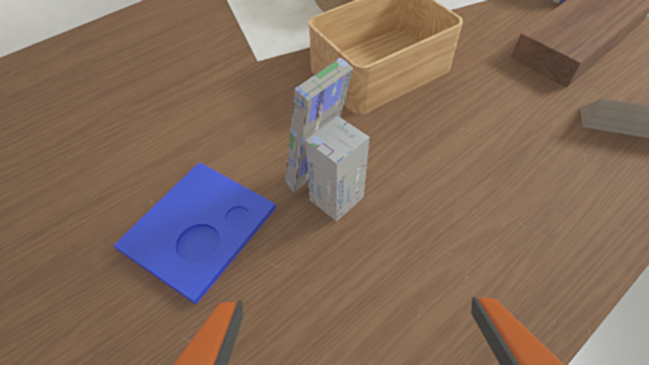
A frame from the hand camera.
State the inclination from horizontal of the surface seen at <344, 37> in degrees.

90

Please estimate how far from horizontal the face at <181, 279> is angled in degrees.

0

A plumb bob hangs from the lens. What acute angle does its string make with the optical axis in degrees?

36

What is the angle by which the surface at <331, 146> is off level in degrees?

0

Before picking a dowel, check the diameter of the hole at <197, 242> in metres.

0.047

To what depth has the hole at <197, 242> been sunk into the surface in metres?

0.006

